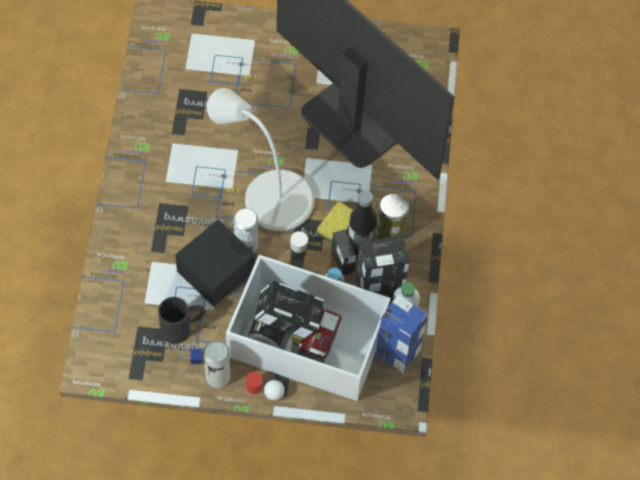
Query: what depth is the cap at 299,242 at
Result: That's 3.84 meters.
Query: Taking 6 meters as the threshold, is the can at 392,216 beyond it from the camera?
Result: no
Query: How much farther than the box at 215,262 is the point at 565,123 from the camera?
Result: Roughly 1.17 meters farther from the camera.
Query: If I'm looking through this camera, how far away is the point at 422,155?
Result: Estimated at 3.85 meters.
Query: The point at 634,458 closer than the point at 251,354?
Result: no
